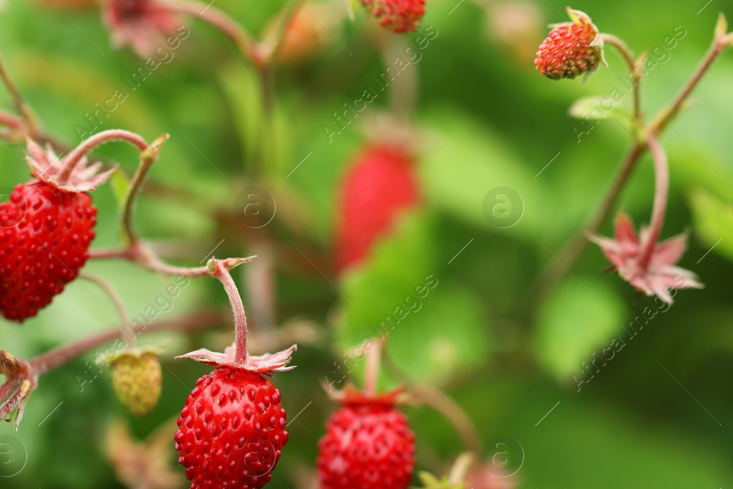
* **the unripe green strawberry at pixel (136,379) camera distance:** 4.9 in.
* **length (the strawberry stem at pixel (658,199)):** 0.5 in.
